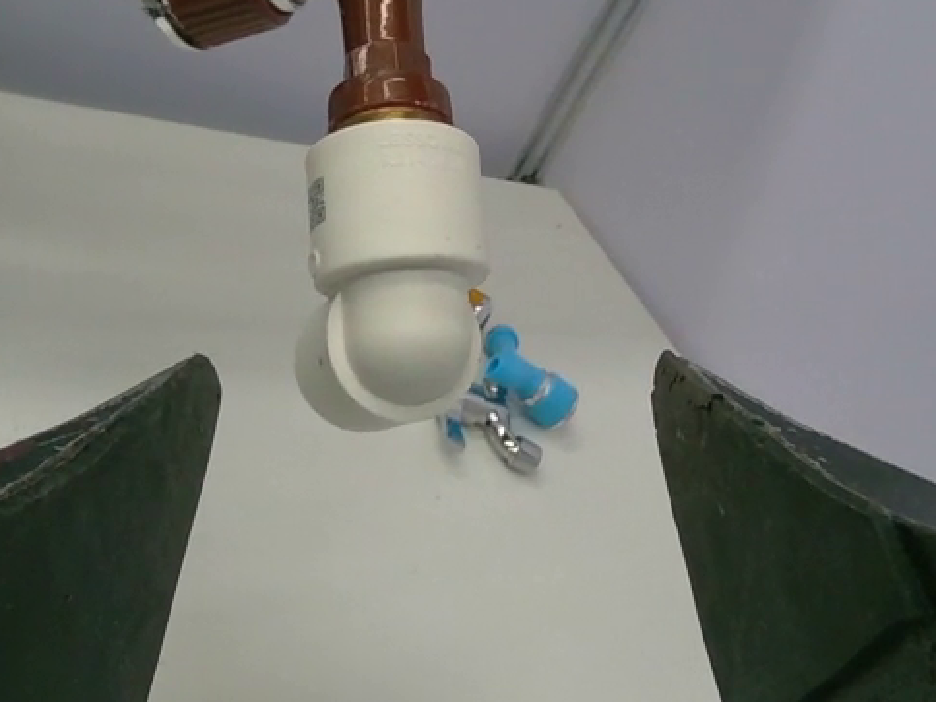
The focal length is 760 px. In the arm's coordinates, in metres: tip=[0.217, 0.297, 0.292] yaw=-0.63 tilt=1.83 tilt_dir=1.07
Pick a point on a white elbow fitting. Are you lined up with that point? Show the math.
White elbow fitting: at (388, 355)
Going straight down, the gripper lands at: (436, 378)
Error right in the image ≈ -0.011 m
Error up in the image ≈ -0.003 m
Image right, in the arm's axes = (cos(yaw), sin(yaw)) = (cos(-0.63), sin(-0.63)) = (0.808, -0.589)
Image up, in the arm's axes = (-sin(yaw), cos(yaw)) = (0.589, 0.808)
Move = error right × image right + error up × image up = -0.011 × (0.808, -0.589) + (-0.003) × (0.589, 0.808) = (-0.011, 0.004) m
Goal = tip + move = (0.217, 0.297) + (-0.011, 0.004) = (0.206, 0.301) m
Length of the move = √((-0.011)² + 0.004²) = 0.012 m
Lined up (within 0.02 m)? 0.012 < 0.02, so yes
